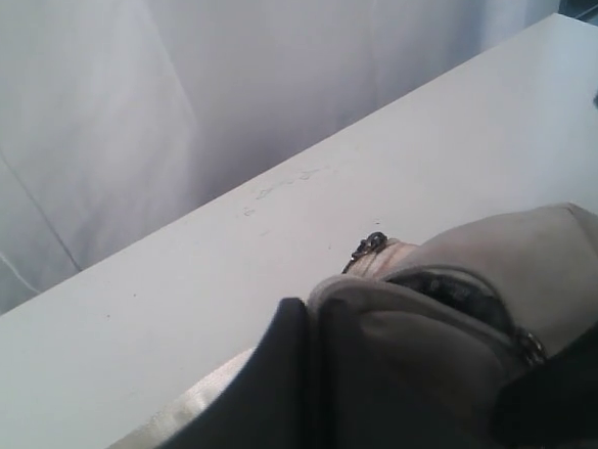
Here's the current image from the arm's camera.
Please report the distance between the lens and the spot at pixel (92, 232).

Approximately 51.7 cm.

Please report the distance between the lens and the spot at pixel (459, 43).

Approximately 67.7 cm.

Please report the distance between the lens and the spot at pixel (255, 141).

Approximately 56.7 cm.

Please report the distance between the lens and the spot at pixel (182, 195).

Approximately 55.3 cm.

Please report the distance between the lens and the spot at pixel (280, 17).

Approximately 49.5 cm.

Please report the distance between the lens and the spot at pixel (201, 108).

Approximately 50.4 cm.

